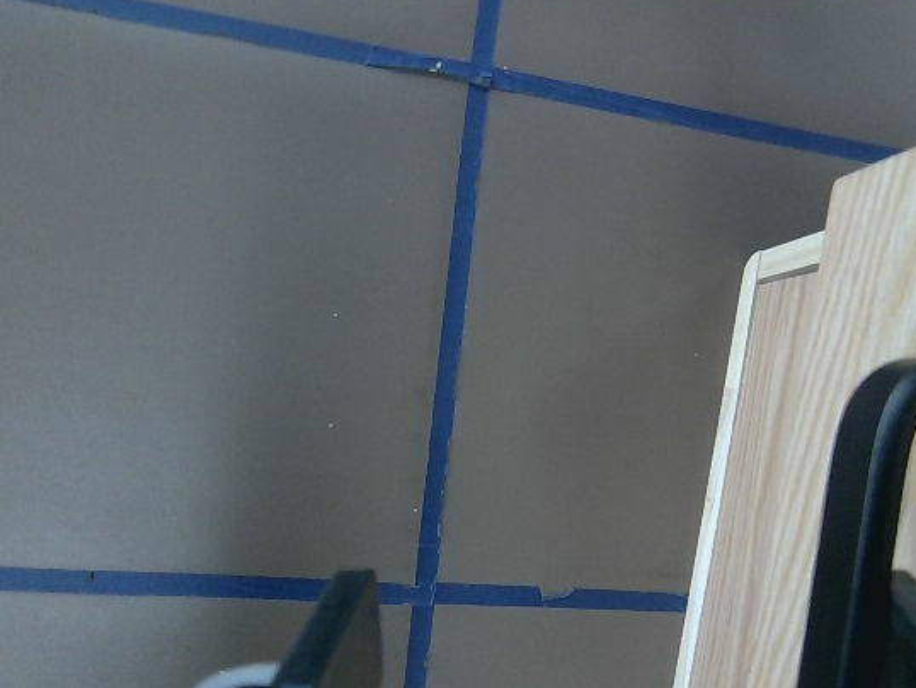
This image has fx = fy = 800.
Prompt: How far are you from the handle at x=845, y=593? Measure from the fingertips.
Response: 1.8 inches

